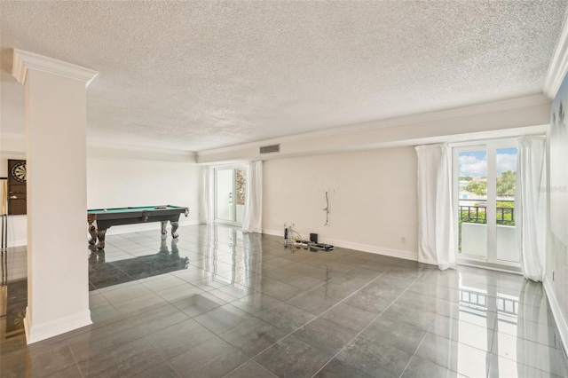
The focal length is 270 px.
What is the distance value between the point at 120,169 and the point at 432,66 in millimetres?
8422

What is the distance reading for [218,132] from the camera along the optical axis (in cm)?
604

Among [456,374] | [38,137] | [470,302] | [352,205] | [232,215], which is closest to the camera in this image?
[456,374]

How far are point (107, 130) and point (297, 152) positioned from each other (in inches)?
167

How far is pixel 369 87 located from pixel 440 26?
4.12 ft

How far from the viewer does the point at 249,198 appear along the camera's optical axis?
8.37 m

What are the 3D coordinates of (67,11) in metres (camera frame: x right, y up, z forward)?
(-1.50, 1.23, 1.84)

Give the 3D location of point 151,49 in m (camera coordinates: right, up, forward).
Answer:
(-1.18, 1.24, 2.36)

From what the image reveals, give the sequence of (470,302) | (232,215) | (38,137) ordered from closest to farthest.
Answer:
(38,137) → (470,302) → (232,215)

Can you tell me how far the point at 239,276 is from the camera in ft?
14.1

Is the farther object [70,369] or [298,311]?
[298,311]

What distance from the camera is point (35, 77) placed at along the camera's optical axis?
98.0 inches

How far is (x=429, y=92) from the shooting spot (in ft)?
11.3

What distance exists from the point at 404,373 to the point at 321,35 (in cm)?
274

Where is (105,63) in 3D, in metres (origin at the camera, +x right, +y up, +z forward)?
(-1.78, 1.25, 2.64)

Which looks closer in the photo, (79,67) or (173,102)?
(79,67)

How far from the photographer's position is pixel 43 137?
252 cm

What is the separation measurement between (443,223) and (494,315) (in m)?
2.08

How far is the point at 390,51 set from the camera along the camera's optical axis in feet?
7.84

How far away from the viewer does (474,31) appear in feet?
6.81

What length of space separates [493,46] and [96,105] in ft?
16.2

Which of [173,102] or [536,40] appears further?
[173,102]

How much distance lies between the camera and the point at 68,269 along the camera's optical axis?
104 inches
